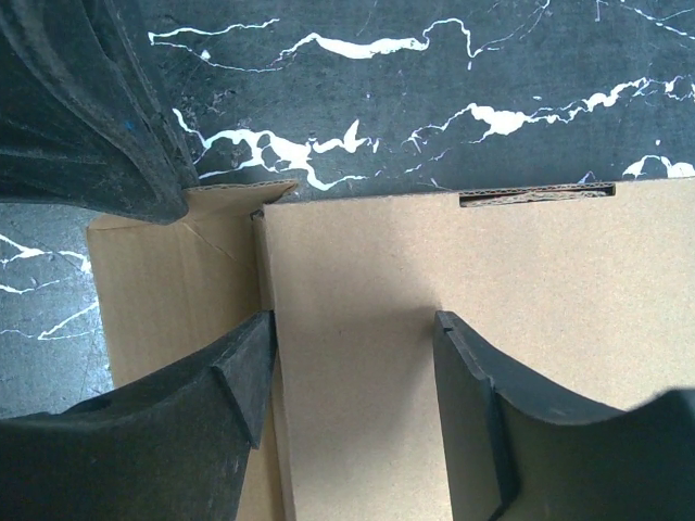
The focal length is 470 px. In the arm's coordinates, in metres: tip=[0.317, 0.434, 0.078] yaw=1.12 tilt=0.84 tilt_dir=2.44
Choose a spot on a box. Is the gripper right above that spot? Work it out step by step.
Box: at (585, 271)
Going straight down, the gripper lands at: (352, 320)
Offset right in the picture ~ 0.078 m
Offset up in the picture ~ 0.015 m
Picture right, in the arm's axes = (cos(yaw), sin(yaw)) = (cos(1.12), sin(1.12)) = (0.436, 0.900)
Picture up, in the arm's axes = (-sin(yaw), cos(yaw)) = (-0.900, 0.436)
Move = offset right * picture right + offset up * picture up = 0.078 * (0.436, 0.900) + 0.015 * (-0.900, 0.436) = (0.021, 0.077) m
Goal = tip + move = (0.317, 0.434) + (0.021, 0.077) = (0.338, 0.511) m
Distance to move = sqrt(0.021**2 + 0.077**2) = 0.080 m
Lined up (within 0.02 m)? 0.080 >= 0.02, so no
